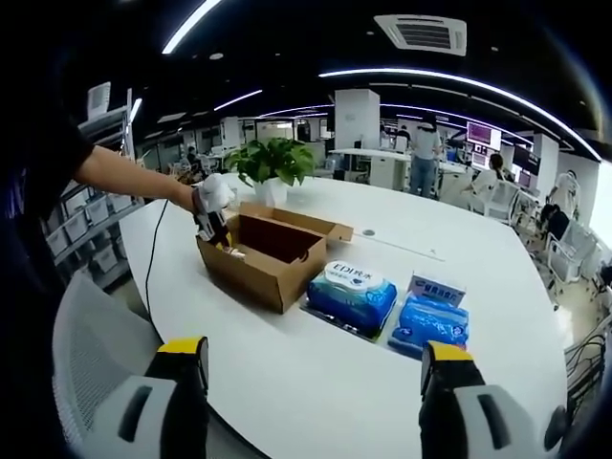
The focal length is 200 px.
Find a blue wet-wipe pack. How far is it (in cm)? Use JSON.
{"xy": [356, 295], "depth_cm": 31.3}
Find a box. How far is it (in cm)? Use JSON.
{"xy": [283, 244], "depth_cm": 49.0}
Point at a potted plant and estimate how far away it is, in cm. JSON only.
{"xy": [281, 162], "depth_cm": 74.0}
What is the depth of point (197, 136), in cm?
490.9
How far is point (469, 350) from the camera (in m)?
0.248
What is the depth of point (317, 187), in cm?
108.4
